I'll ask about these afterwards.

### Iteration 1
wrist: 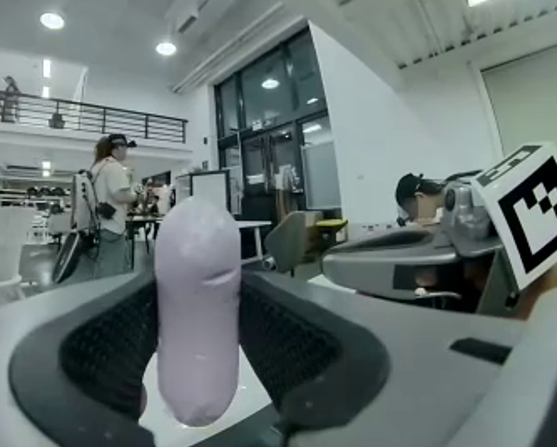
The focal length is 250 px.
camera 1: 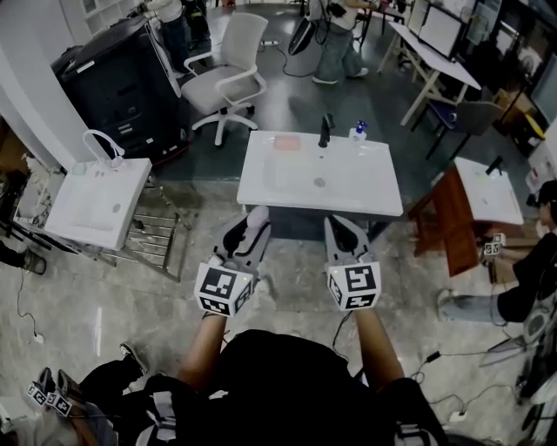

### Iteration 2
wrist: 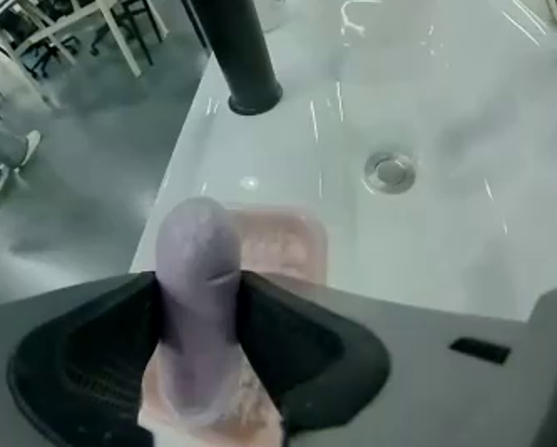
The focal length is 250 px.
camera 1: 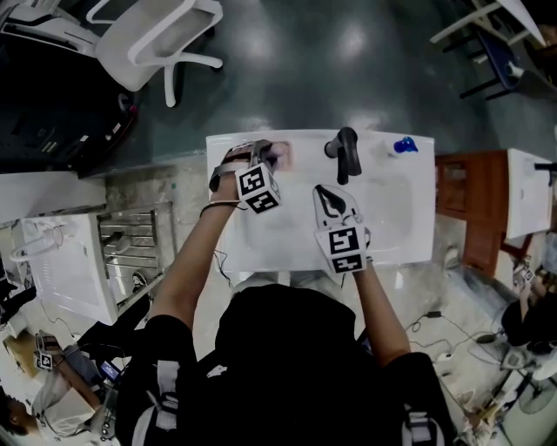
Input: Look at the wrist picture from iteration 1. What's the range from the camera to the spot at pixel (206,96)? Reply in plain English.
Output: The distance from the camera to the spot at pixel (206,96) is 5.97 m.
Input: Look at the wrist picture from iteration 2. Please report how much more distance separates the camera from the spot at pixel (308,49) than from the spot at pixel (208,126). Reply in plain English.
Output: The camera's distance to the spot at pixel (308,49) is greater than its distance to the spot at pixel (208,126) by 0.04 m.
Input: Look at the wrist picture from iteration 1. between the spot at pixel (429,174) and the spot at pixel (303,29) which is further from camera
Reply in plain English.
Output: As for the spot at pixel (429,174) and the spot at pixel (303,29), the farther away is the spot at pixel (303,29).
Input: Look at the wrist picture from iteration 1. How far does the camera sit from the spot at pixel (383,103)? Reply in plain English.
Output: Seen from the camera, the spot at pixel (383,103) lies at a depth of 3.63 m.
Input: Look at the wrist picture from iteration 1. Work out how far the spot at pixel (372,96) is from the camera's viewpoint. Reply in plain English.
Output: Seen from the camera, the spot at pixel (372,96) lies at a depth of 3.71 m.
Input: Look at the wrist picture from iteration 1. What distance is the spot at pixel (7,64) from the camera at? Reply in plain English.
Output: In camera coordinates, the spot at pixel (7,64) has a depth of 3.01 m.
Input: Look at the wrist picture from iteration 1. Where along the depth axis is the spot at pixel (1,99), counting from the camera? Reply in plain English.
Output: Measured from the camera, the spot at pixel (1,99) is 2.91 m away.
